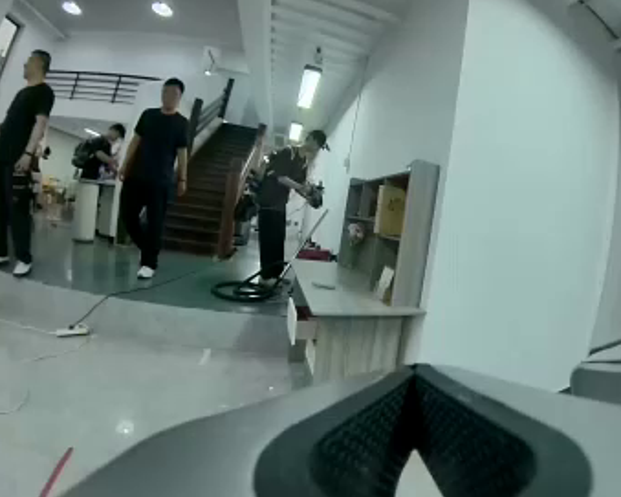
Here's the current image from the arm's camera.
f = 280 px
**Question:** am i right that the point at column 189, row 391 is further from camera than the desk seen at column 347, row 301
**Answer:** Yes

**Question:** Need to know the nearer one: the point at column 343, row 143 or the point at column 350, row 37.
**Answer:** It's the point at column 350, row 37.

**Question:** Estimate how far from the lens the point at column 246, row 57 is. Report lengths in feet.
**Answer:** Approximately 9.8 feet.

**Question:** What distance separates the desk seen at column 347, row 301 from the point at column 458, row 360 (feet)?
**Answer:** 1.9 feet

